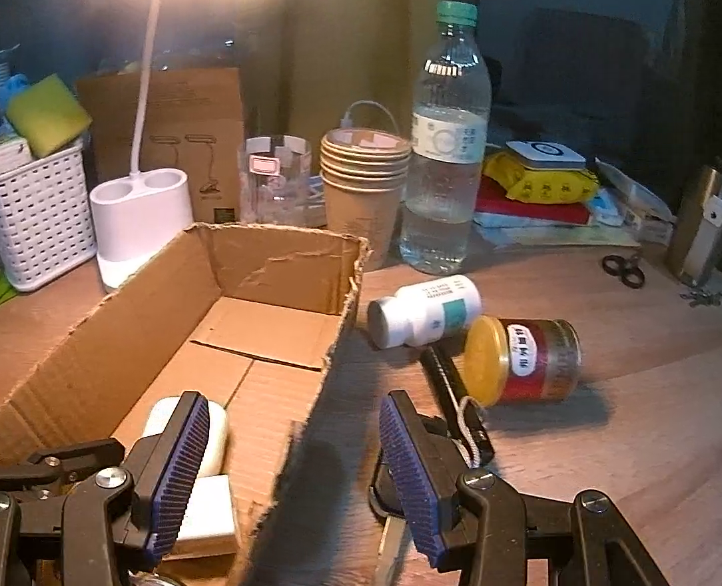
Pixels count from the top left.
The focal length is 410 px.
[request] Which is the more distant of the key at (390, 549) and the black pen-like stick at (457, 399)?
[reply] the black pen-like stick
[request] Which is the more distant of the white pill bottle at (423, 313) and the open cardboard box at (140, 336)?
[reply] the white pill bottle
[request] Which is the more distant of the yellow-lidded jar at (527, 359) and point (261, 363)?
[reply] point (261, 363)
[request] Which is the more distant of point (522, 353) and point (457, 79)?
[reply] point (457, 79)
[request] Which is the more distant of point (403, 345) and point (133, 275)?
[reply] point (403, 345)
